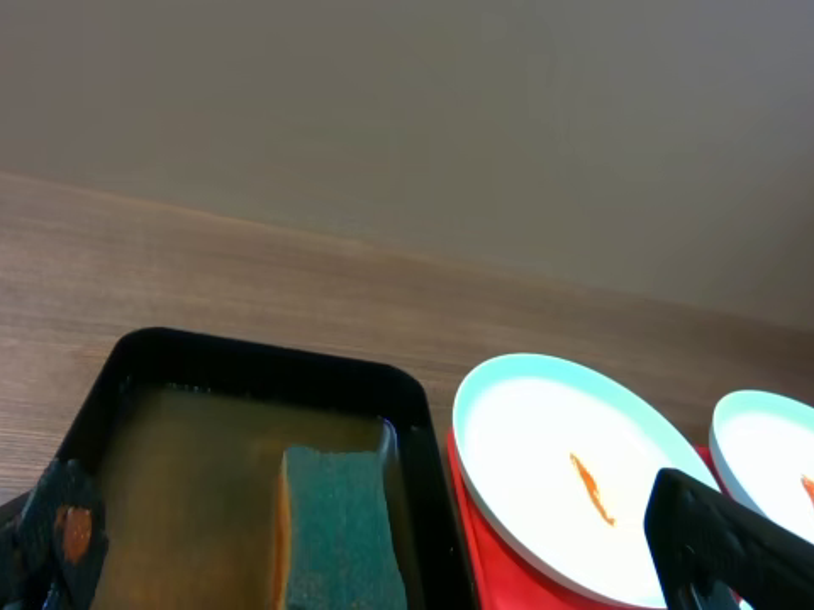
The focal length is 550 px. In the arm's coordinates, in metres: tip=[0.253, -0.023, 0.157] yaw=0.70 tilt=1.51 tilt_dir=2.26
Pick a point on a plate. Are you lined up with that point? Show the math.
Plate: at (567, 443)
Going straight down, the gripper lands: below the picture
Error right in the picture ≈ 0.177 m
Error up in the picture ≈ 0.217 m
Picture right, in the arm's axes = (cos(yaw), sin(yaw)) = (cos(0.70), sin(0.70)) = (0.765, 0.644)
Picture up, in the arm's axes = (-sin(yaw), cos(yaw)) = (-0.644, 0.765)
Move = error right × picture right + error up × picture up = 0.177 × (0.765, 0.644) + 0.217 × (-0.644, 0.765) = (-0.004, 0.280) m
New position = tip + move = (0.253, -0.023) + (-0.004, 0.280) = (0.249, 0.257) m
Length of the move = √((-0.004)² + 0.280²) = 0.280 m
Lined up (within 0.02 m)? 0.280 ≥ 0.02, so no
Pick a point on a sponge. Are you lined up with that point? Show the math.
Sponge: at (336, 570)
Going straight down, the gripper lands: below the picture
Error right in the picture ≈ 0.020 m
Error up in the picture ≈ 0.085 m
Picture right, in the arm's axes = (cos(yaw), sin(yaw)) = (cos(0.70), sin(0.70)) = (0.765, 0.644)
Picture up, in the arm's axes = (-sin(yaw), cos(yaw)) = (-0.644, 0.765)
Move = error right × picture right + error up × picture up = 0.020 × (0.765, 0.644) + 0.085 × (-0.644, 0.765) = (-0.039, 0.078) m
New position = tip + move = (0.253, -0.023) + (-0.039, 0.078) = (0.214, 0.055) m
Length of the move = √((-0.039)² + 0.078²) = 0.087 m
Lined up (within 0.02 m)? 0.087 ≥ 0.02, so no
